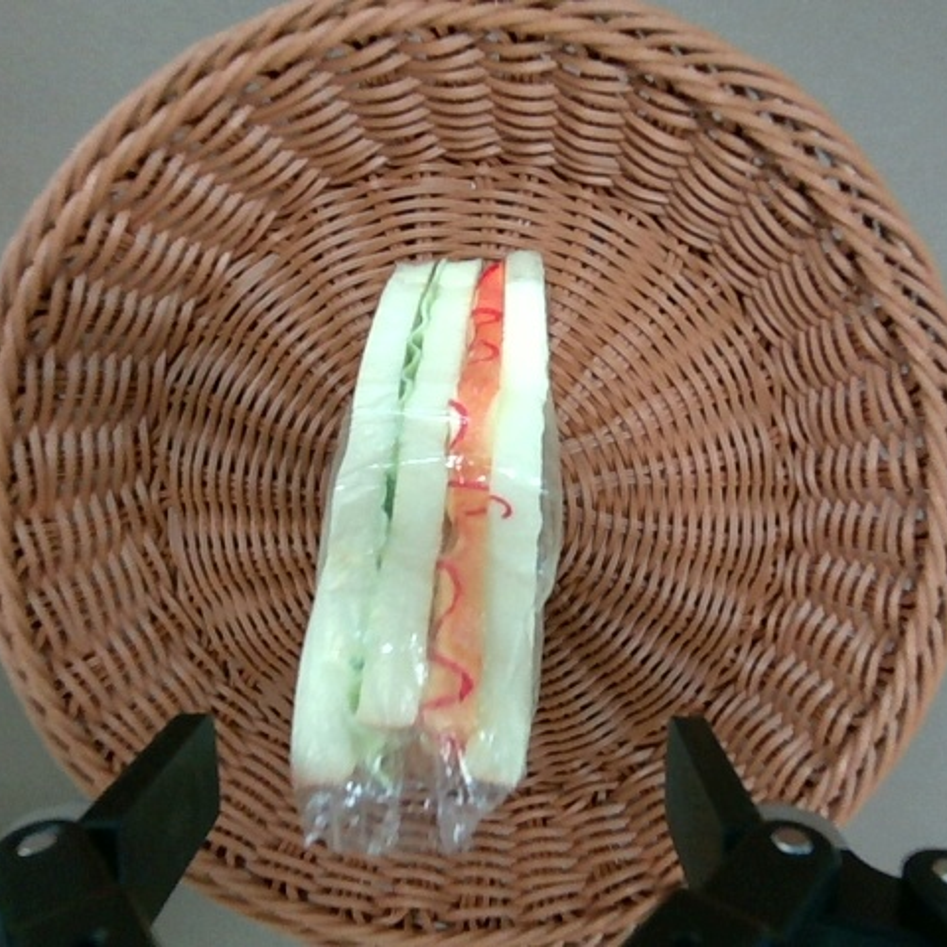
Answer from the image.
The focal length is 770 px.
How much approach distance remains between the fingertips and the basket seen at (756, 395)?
about 9.9 cm
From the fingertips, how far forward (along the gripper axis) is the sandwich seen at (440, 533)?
about 1.6 cm
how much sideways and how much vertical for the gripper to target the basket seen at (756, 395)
9.5 cm right, 6.6 cm up
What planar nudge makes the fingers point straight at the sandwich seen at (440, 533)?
0.2 cm left, 3.9 cm up
